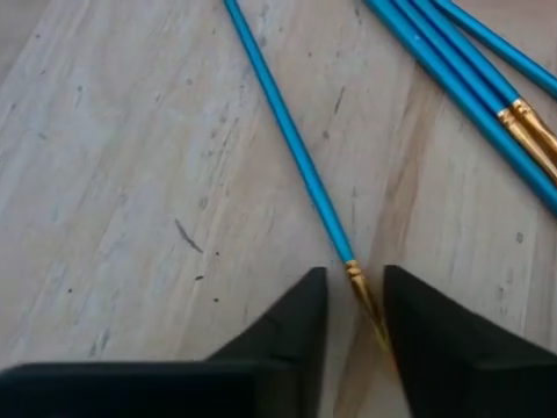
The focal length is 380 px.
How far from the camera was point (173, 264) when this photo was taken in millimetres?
94

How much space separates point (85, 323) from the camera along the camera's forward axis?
0.09 m

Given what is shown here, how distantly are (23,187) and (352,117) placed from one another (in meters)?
0.09

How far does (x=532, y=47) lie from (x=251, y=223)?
0.08 m

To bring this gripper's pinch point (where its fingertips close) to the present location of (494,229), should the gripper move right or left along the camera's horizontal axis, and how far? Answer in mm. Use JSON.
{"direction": "right", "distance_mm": 26}

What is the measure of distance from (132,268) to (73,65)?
2.37 inches

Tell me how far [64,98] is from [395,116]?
0.09m

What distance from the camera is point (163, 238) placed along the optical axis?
9.6 centimetres

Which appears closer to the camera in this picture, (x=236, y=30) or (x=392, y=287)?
(x=392, y=287)

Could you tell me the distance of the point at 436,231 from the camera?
81mm

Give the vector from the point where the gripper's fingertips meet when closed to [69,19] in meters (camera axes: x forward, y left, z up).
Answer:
(0.005, 0.080, 0.074)

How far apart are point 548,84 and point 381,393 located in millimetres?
79

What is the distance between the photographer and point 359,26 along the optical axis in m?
0.09

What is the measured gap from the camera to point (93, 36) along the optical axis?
0.361ft

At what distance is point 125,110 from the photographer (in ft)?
0.34

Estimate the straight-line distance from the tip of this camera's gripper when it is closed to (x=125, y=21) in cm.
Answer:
9.6

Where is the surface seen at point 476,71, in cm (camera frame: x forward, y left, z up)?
(8.7, -4.8, 3.3)

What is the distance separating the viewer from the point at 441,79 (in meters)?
0.09

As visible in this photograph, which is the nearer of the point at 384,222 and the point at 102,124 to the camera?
the point at 384,222

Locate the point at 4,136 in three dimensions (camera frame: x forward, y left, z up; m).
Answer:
(0.107, 0.072, 0.019)

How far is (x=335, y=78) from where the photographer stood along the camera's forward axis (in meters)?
0.09

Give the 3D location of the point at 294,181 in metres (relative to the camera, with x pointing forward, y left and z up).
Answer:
(0.089, -0.004, 0.006)

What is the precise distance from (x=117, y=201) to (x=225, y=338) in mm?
44
